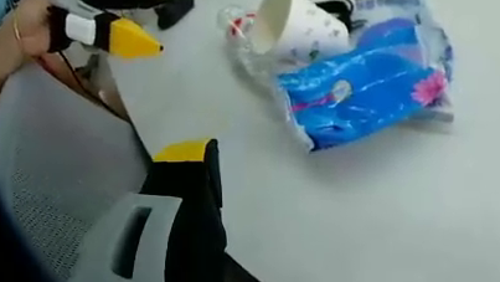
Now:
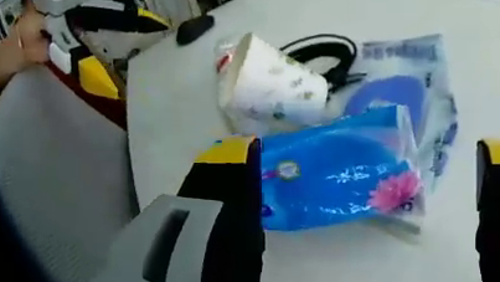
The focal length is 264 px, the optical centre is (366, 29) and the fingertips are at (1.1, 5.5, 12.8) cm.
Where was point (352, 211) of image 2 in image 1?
[403, 109]
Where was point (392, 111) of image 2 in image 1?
[411, 32]
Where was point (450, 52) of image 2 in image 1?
out of view
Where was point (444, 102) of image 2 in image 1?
[436, 32]
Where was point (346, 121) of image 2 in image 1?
[380, 42]
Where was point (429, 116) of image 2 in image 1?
[429, 42]
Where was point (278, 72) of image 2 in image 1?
[313, 14]
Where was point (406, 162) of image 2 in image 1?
[431, 67]
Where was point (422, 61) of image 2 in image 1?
[409, 6]
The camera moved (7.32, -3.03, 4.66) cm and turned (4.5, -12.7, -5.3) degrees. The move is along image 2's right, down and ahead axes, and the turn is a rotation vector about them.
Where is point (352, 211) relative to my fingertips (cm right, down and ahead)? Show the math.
Match in image 1: (403, 109)
Lens distortion: noticeable, but triangulation still works here
Without the rotation = (403, 109) rotated by (-4.5, 12.7, 5.3) degrees = (458, 144)
Shift in x = 458 - 352 = 106 px
Pixels from centre = 458 - 366 = 92 px
Depth = (focal length * move right - pixels from centre * move ahead) / shift = (264 * 7.32 - 92 * 4.66) / 106 = (1932.48 - 428.72) / 106 = 1503.76 / 106 = 14.2 cm
Right of the camera: about -0.9 cm
Down from the camera: about 12.0 cm
Offset = (right, down, depth) - fingertips = (-0.9, 12.0, 14.2) - (1.1, 5.5, 12.8) = (-2.0, 6.5, 1.4) cm
Between the fingers? no
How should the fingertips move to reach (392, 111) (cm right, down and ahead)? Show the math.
Match in image 1: (411, 32)
Lens distortion: small
Without the rotation = (411, 32) rotated by (-4.5, 12.7, 5.3) degrees = (473, 61)
Shift in x = 473 - 392 = 81 px
Pixels from centre = 473 - 366 = 107 px
Depth = (focal length * move right - pixels from centre * move ahead) / shift = (264 * 7.32 - 107 * 4.66) / 81 = (1932.48 - 498.62) / 81 = 1433.86 / 81 = 17.7 cm
Right of the camera: about 1.8 cm
Down from the camera: about 5.7 cm
Offset = (right, down, depth) - fingertips = (1.8, 5.7, 17.7) - (1.1, 5.5, 12.8) = (0.7, 0.2, 4.9) cm
Between the fingers? no
